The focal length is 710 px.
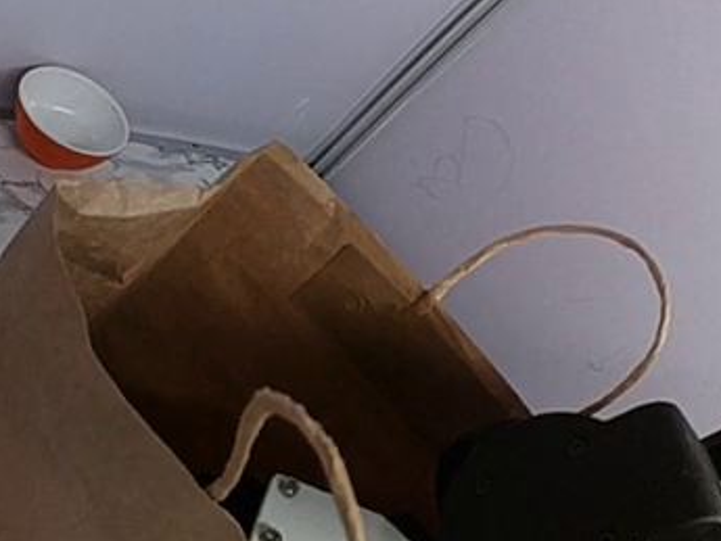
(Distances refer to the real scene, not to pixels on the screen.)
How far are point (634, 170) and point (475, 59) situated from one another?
10.30 inches

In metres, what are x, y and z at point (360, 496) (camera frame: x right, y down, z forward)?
(0.000, 0.105, 0.319)

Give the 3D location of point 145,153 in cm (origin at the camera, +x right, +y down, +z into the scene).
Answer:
(-23.5, -12.7, 74.1)

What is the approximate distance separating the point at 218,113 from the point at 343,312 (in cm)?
58.5

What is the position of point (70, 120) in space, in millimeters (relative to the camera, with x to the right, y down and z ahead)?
(-284, -146, 640)

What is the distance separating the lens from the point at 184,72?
0.736 m

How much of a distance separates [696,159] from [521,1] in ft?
1.015

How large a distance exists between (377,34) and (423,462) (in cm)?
65.3

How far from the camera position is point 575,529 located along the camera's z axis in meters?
0.156

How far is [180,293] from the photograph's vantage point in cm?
28.9

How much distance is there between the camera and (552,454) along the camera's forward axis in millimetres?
171

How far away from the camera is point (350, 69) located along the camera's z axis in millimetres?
879

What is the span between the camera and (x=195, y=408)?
1.028 ft

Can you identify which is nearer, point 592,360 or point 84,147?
point 84,147

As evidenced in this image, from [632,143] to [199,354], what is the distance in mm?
623

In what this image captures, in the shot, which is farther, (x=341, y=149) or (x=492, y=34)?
(x=341, y=149)

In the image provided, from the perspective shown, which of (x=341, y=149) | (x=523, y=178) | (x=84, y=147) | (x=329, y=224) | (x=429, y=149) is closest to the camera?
(x=329, y=224)

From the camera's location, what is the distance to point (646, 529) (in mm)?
147

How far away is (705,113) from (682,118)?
2.8 centimetres

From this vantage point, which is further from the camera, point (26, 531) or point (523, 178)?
point (523, 178)

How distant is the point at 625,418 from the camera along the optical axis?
0.166 meters

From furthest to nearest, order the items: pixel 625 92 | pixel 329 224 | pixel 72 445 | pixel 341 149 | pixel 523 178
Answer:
pixel 341 149
pixel 523 178
pixel 625 92
pixel 329 224
pixel 72 445

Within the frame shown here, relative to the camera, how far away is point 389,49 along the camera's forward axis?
87.9 centimetres
